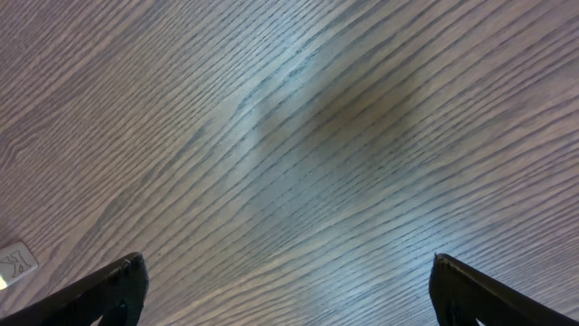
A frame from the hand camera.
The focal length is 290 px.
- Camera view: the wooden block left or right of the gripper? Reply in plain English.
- That's left.
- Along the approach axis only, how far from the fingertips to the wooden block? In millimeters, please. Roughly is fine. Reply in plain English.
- Estimated 133 millimeters.
